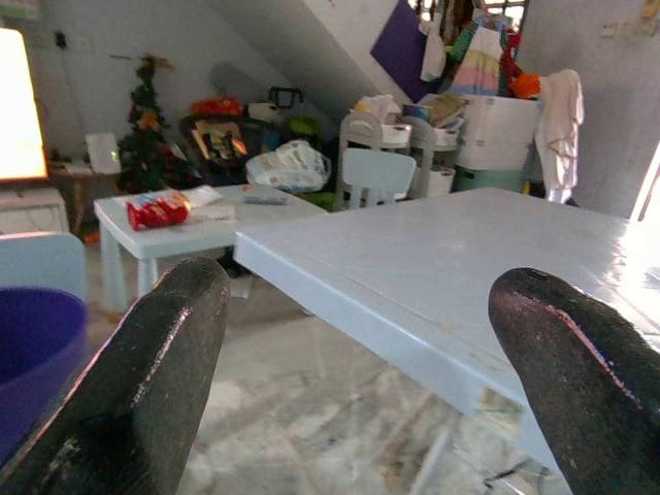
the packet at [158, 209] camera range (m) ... 1.265
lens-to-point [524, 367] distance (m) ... 0.087
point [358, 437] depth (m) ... 1.164
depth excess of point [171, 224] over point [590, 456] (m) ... 1.239
